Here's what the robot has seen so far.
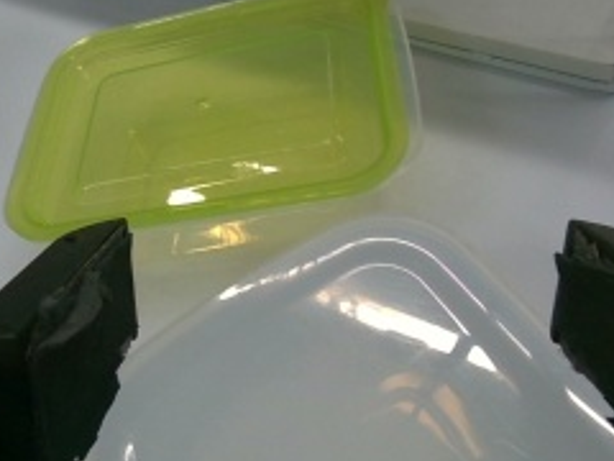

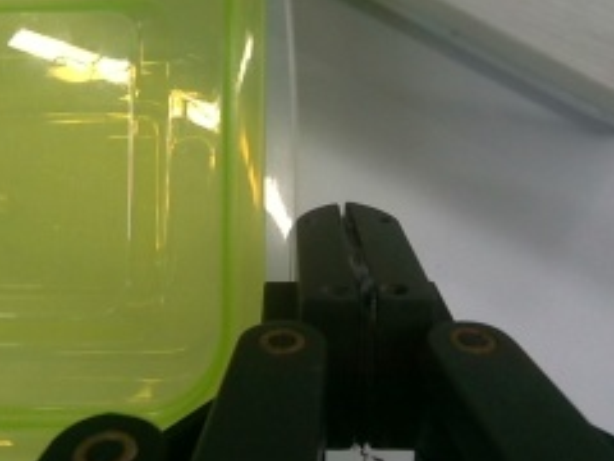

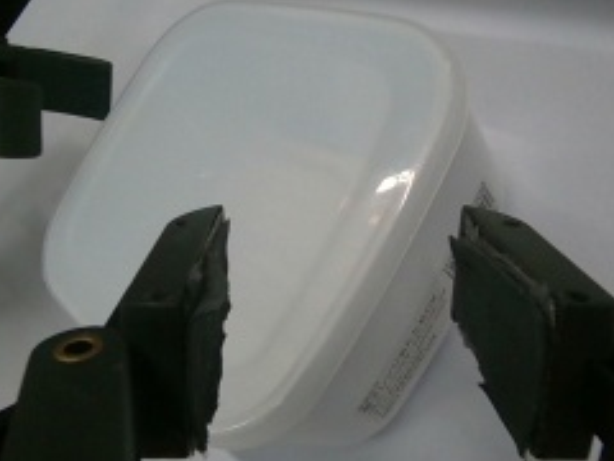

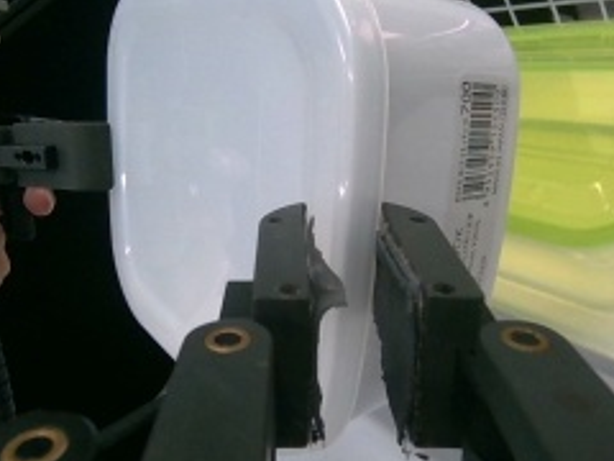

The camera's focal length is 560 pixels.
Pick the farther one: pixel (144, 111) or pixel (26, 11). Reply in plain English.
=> Of pixel (144, 111) and pixel (26, 11), the one sitting further away is pixel (26, 11).
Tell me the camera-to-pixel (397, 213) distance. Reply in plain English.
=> The distance from the camera to pixel (397, 213) is 9.7 centimetres.
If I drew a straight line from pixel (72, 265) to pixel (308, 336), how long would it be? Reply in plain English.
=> distance from pixel (72, 265) to pixel (308, 336) is roughly 120.1 centimetres
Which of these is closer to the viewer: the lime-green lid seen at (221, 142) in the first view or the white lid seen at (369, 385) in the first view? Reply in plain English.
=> Between the lime-green lid seen at (221, 142) in the first view and the white lid seen at (369, 385) in the first view, the lens is nearest to the white lid.
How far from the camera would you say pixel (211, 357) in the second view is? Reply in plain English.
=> Along the camera's viewing axis, pixel (211, 357) in the second view is 13.5 centimetres out.
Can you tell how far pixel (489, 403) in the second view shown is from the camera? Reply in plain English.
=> Relative to the camera, pixel (489, 403) in the second view shown sits at a depth of 6.2 centimetres.
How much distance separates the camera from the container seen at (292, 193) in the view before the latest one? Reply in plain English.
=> Measured from the camera, the container seen at (292, 193) in the view before the latest one is 13.6 centimetres away.
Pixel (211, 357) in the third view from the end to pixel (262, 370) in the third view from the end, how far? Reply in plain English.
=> The vector from pixel (211, 357) in the third view from the end to pixel (262, 370) in the third view from the end has a length of 7.1 centimetres.
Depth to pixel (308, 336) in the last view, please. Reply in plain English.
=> The camera sees pixel (308, 336) in the last view at a depth of 7.3 centimetres.
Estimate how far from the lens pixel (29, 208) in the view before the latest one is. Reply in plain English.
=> The camera is separated from pixel (29, 208) in the view before the latest one by 33.0 centimetres.
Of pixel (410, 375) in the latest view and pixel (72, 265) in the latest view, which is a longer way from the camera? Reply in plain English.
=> Given pixel (410, 375) in the latest view and pixel (72, 265) in the latest view, the farther one from the lens is pixel (72, 265) in the latest view.
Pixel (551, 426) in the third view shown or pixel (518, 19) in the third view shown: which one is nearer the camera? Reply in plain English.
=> Between pixel (551, 426) in the third view shown and pixel (518, 19) in the third view shown, the one closer to the camera is pixel (551, 426) in the third view shown.
